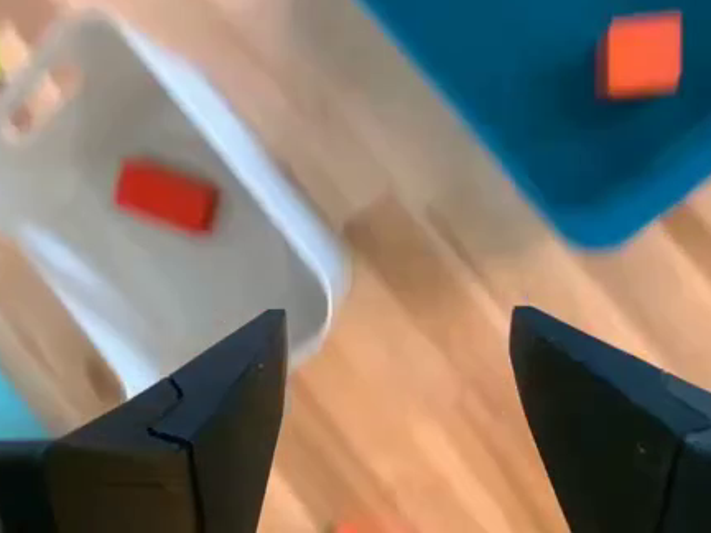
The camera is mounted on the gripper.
* **the red block at column 173, row 198 forward separation from the gripper tips along the gripper's axis (meters):** 0.211
* **fingertips to the blue bin at column 496, row 7 (meters):** 0.232
* **the orange block at column 637, row 63 lateral position vs fingertips (meters; count right as positive):** +0.119
* **the orange block at column 637, row 63 along-axis offset from fingertips (meters):** 0.159
* **the red block at column 173, row 198 lateral displacement from the gripper axis (meters; count right as positive):** -0.118
* **TCP vertical move in camera frame for the orange block at column 637, row 63:** up
